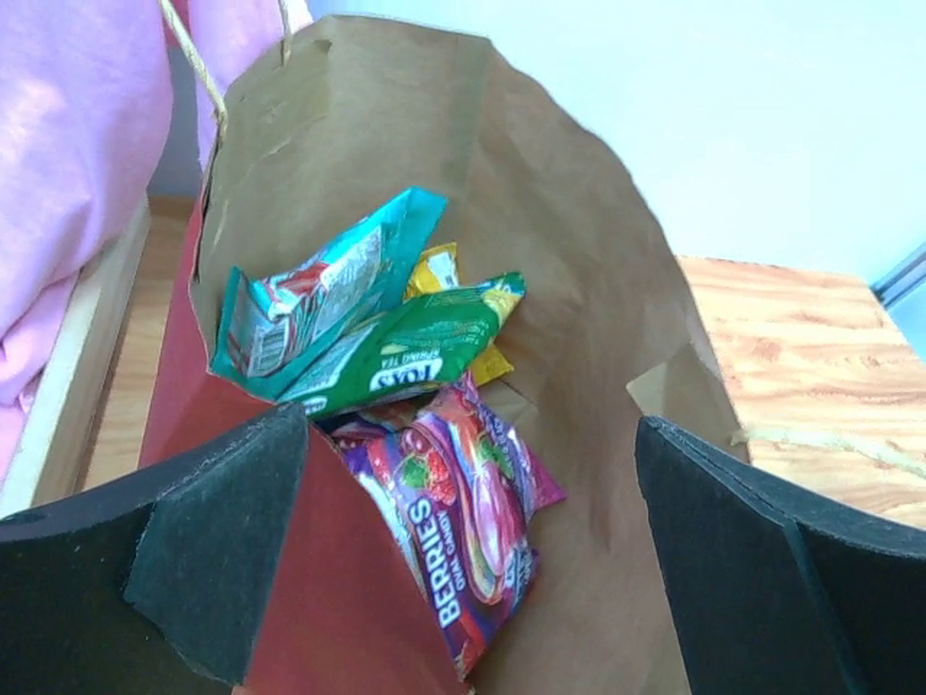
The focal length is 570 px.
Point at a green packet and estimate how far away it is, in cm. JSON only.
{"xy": [420, 346], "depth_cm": 29.6}
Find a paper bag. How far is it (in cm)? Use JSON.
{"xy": [381, 107], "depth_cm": 31.9}
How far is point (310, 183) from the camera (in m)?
0.322
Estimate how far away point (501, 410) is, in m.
0.457
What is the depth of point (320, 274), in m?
0.281
